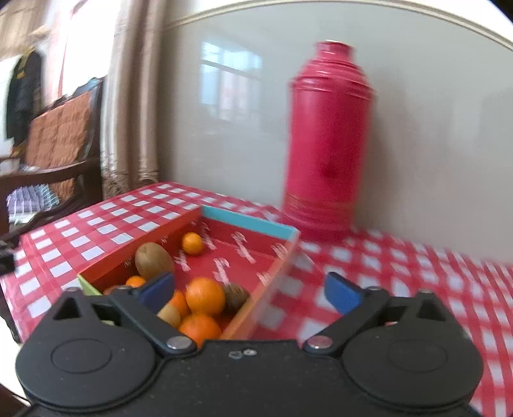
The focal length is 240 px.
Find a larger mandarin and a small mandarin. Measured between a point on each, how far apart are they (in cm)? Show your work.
Larger mandarin: at (205, 295), depth ≈ 21.7 cm
Small mandarin: at (192, 244), depth ≈ 34.1 cm
Offset in the image plane ≈ 5.5 cm
Depth offset = 34.1 − 21.7 = 12.4 cm
Total distance = √(offset in the image plane² + depth offset²) = √(5.5² + 12.4²) = 13.6 cm
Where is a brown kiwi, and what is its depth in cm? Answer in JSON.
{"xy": [154, 260], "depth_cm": 25.6}
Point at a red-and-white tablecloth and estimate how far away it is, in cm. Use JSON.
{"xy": [401, 273], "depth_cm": 33.2}
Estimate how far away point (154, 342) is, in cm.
5.5
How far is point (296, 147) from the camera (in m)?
0.392
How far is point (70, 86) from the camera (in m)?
1.179
